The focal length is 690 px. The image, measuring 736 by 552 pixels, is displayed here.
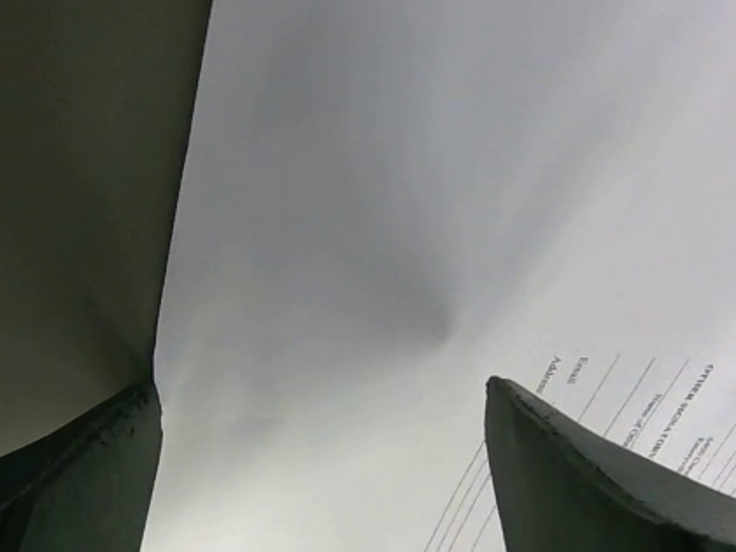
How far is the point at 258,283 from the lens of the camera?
14.0cm

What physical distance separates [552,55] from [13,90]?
97mm

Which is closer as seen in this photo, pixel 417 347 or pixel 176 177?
pixel 176 177

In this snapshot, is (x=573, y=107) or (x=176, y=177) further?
(x=573, y=107)

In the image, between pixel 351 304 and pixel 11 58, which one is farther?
pixel 351 304

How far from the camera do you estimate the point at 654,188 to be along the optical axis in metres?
0.162

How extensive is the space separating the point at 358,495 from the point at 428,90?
0.360ft

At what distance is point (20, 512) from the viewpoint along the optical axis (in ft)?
0.254

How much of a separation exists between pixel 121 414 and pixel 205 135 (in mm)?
52

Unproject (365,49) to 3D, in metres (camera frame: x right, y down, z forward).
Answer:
(-0.001, -0.040, 0.123)

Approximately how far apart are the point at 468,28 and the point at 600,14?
2.7 cm

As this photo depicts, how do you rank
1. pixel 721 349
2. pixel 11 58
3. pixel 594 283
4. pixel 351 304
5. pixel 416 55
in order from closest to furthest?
1. pixel 11 58
2. pixel 416 55
3. pixel 351 304
4. pixel 594 283
5. pixel 721 349

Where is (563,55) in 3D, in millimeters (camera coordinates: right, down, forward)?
(37, -42, 136)

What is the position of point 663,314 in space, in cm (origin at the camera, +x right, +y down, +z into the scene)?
(7.8, 1.0, 18.7)

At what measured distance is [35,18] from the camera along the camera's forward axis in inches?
4.02

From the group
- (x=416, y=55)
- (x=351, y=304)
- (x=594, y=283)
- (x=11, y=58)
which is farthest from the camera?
(x=594, y=283)

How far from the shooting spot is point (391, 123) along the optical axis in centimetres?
13.1

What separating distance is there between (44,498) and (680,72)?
143 mm

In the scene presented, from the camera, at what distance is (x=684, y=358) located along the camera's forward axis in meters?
0.200

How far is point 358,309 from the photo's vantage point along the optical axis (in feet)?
0.497

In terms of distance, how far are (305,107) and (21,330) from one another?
0.226ft

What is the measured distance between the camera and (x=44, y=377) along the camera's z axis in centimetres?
13.4

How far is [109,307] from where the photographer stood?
131 millimetres
